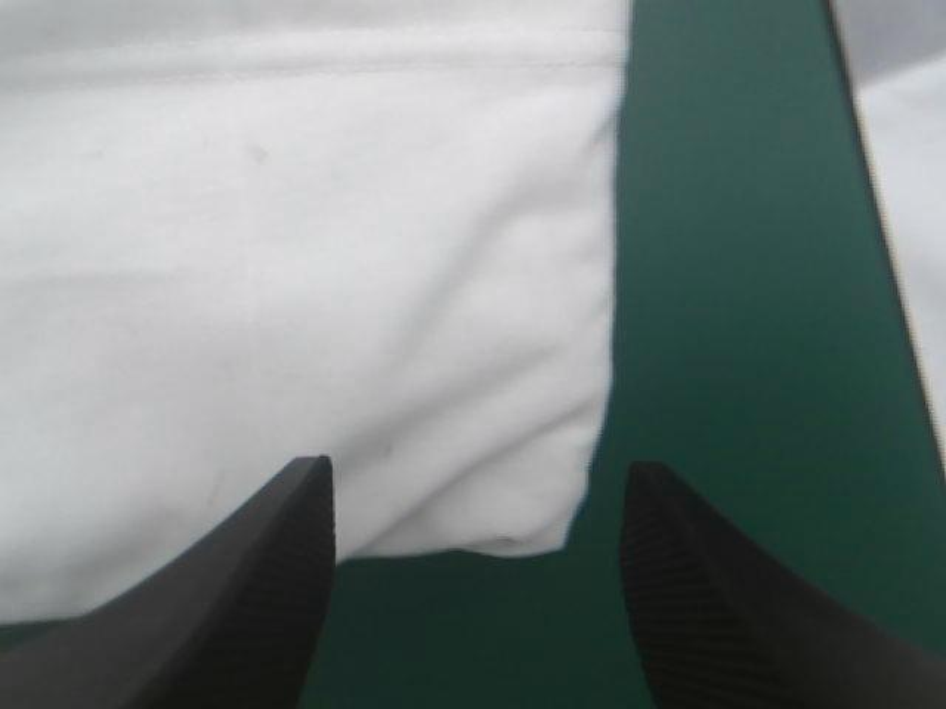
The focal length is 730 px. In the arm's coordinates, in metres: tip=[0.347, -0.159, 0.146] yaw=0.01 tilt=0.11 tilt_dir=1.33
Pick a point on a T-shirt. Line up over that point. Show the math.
T-shirt: at (297, 266)
Going straight down, the gripper lands at: (467, 361)
Gap right in the picture ~ -0.046 m
Gap up in the picture ~ 0.025 m
Picture right, in the arm's axes = (cos(yaw), sin(yaw)) = (cos(0.01), sin(0.01)) = (1.000, 0.010)
Picture up, in the arm's axes = (-sin(yaw), cos(yaw)) = (-0.010, 1.000)
Move = gap right * picture right + gap up * picture up = -0.046 * (1.000, 0.010) + 0.025 * (-0.010, 1.000) = (-0.046, 0.025) m
New position = tip + move = (0.347, -0.159) + (-0.046, 0.025) = (0.301, -0.134) m
Length of the move = sqrt((-0.046)**2 + 0.025**2) = 0.052 m
Lined up before moving (within 0.02 m)? 0.052 >= 0.02, so no
